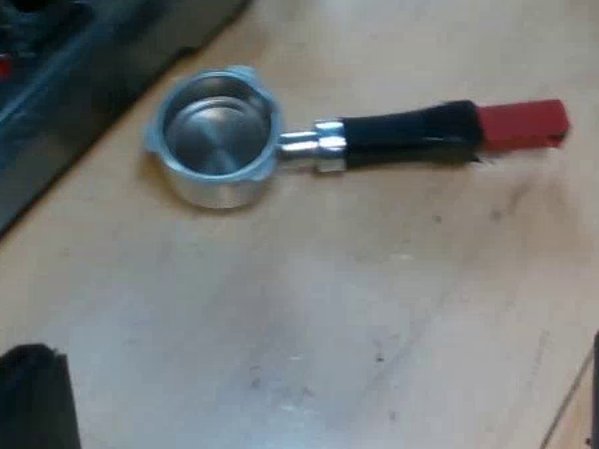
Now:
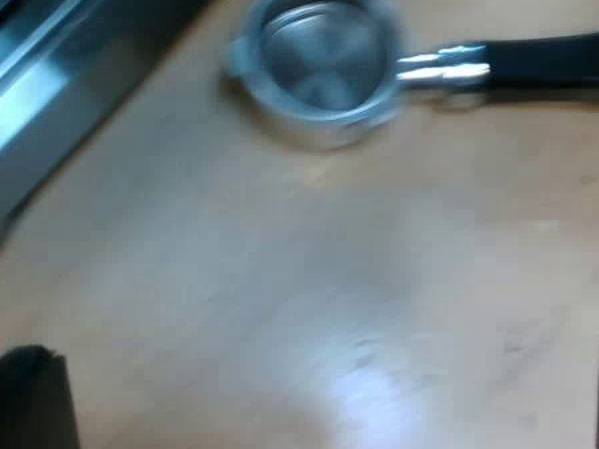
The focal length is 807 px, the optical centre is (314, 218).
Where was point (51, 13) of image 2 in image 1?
[4, 108]
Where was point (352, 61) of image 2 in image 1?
[243, 138]
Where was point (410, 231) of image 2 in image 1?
[296, 267]
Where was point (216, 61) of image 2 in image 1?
[139, 146]
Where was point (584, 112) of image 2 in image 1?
[432, 172]
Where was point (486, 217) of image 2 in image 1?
[357, 254]
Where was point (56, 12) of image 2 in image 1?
[8, 106]
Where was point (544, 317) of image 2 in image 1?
[407, 329]
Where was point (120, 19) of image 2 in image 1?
[57, 110]
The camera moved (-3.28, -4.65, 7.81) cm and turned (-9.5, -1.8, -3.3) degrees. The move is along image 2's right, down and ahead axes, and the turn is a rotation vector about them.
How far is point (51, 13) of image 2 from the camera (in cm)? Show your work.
Match in image 1: (4, 108)
Lens distortion: small
With the camera's turn undone = (4, 108) rotated by (9.5, 1.8, 3.3) degrees = (32, -48)
Parallax in y = -48 - 13 = -61 px
Pixels from centre = -48 - 218 = -266 px
Depth = (focal length * move down - pixels from centre * move ahead) / parallax = (807 * (-4.65) - (-266) * 7.81) / (-61) = (-3752.55 - (-2077.46)) / (-61) = -1675.09 / (-61) = 27.5 cm
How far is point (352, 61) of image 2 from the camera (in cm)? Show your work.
Match in image 1: (243, 138)
Lens distortion: small
With the camera's turn undone = (243, 138) rotated by (9.5, 1.8, 3.3) degrees = (275, -4)
Parallax in x = 275 - 352 = -77 px
Pixels from centre = 275 - 314 = -39 px
Depth = (focal length * move right - pixels from centre * move ahead) / parallax = (807 * (-3.28) - (-39) * 7.81) / (-77) = (-2646.96 - (-304.59)) / (-77) = -2342.37 / (-77) = 30.4 cm
